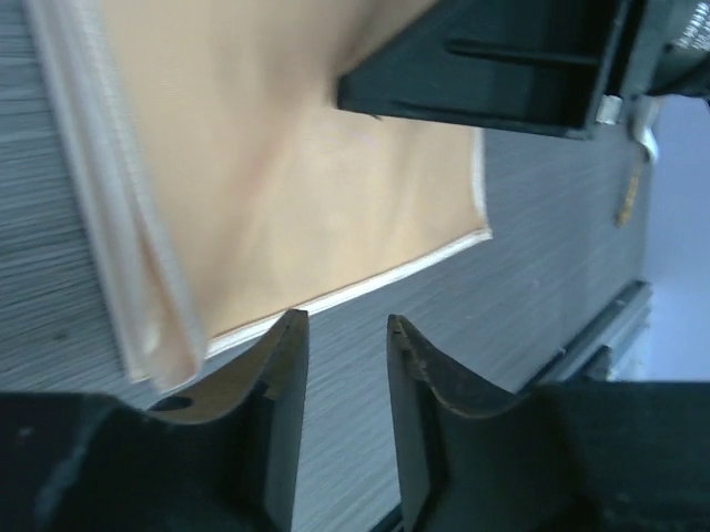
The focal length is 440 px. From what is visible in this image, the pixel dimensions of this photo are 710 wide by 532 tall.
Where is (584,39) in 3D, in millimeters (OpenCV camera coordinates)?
(76, -77, 144)

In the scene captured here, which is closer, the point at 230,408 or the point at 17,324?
the point at 230,408

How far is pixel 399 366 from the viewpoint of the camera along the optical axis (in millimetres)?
114

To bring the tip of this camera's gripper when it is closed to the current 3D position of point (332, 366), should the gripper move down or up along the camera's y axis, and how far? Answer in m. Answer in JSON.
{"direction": "down", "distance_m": 0.035}

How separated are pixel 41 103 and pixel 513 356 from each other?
1.226 feet

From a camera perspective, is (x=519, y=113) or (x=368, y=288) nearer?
(x=519, y=113)

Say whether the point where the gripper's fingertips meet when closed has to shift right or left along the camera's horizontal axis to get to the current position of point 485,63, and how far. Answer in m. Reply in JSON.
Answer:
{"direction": "right", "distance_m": 0.047}

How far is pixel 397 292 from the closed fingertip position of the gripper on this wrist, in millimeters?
118

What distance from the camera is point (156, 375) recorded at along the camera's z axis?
6.67 inches

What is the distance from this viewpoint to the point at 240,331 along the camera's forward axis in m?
0.192

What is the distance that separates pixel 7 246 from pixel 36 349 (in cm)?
3.5

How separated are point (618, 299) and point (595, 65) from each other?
544 mm

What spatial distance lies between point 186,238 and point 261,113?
2.40 inches

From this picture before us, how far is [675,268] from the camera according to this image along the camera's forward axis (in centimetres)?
66.7

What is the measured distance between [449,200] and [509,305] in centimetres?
13.4

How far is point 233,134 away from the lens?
0.577 ft

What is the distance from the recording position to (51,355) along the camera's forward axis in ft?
0.473

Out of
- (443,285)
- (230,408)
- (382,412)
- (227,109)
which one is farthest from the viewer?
(443,285)

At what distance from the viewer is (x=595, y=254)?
499 millimetres

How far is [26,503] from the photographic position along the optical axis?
0.095 ft

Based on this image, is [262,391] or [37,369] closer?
[262,391]

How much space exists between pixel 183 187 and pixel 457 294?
20.5 centimetres

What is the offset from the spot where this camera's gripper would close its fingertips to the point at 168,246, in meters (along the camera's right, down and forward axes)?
(-0.068, -0.027, 0.016)

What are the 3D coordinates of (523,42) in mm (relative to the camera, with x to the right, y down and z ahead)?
(56, -76, 145)

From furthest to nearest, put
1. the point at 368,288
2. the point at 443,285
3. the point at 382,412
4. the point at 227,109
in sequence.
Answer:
the point at 443,285 → the point at 382,412 → the point at 368,288 → the point at 227,109

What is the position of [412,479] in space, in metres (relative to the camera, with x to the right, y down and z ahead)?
(0.013, 0.049, 0.100)

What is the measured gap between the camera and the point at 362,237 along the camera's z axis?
234 mm
